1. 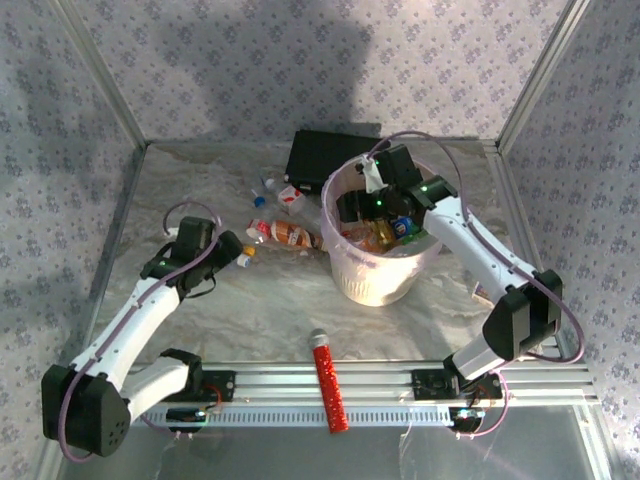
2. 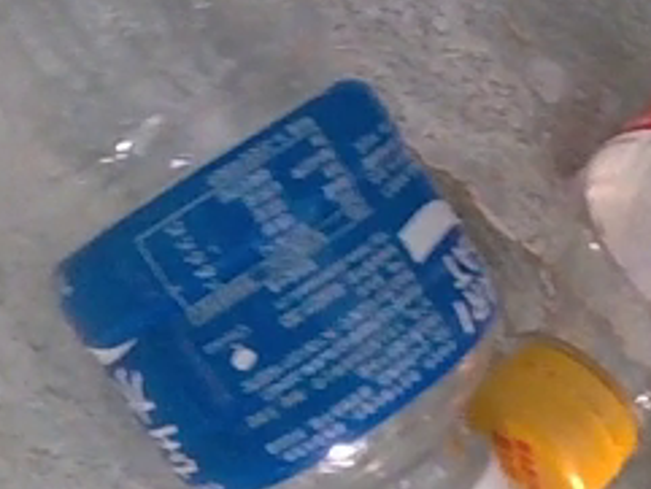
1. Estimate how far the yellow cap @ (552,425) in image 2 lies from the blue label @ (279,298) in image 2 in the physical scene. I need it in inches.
2.5 inches
